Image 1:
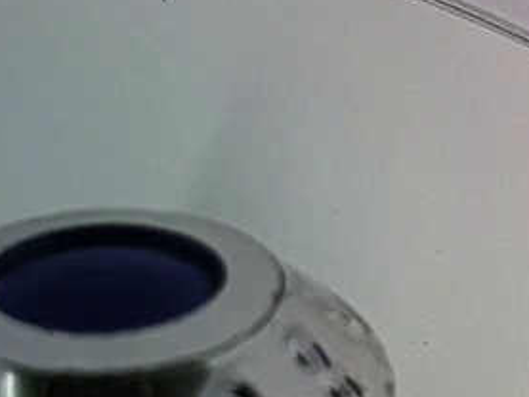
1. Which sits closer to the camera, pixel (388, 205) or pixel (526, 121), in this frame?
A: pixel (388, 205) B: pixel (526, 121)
A
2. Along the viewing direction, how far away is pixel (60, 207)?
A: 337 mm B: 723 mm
A
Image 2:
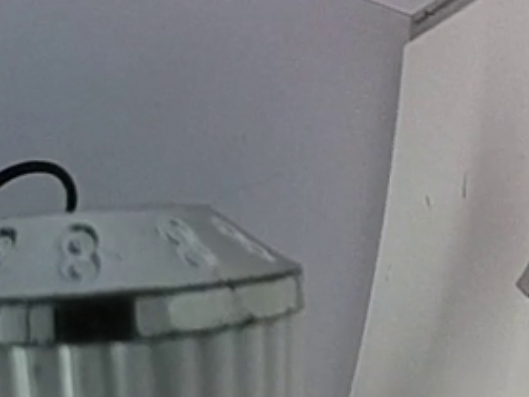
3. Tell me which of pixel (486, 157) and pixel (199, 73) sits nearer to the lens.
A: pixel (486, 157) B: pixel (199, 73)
A
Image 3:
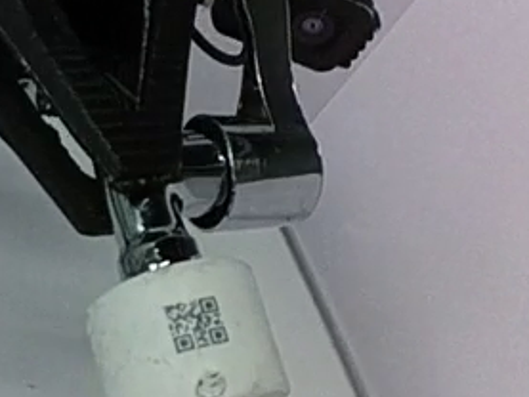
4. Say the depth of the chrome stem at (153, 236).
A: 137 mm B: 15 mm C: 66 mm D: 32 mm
A
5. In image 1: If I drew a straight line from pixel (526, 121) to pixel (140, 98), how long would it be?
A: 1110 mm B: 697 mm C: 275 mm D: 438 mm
C
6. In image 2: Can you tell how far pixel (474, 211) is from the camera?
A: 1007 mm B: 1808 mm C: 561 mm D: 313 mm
C
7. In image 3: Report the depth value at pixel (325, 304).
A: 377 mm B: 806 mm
B
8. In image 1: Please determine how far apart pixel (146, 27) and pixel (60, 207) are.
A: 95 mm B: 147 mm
B
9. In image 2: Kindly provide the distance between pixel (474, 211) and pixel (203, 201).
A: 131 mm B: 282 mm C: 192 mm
B
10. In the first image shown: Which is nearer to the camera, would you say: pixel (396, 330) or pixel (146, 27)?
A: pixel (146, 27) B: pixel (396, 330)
B
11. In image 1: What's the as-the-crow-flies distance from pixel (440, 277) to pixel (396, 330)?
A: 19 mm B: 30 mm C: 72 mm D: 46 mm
D
